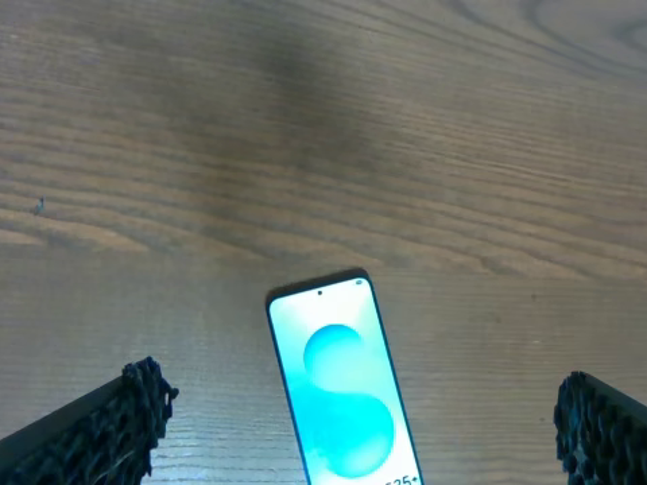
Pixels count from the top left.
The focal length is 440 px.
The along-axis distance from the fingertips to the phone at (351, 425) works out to 5 inches.
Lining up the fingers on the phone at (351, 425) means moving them 0 inches left and 7 inches down.
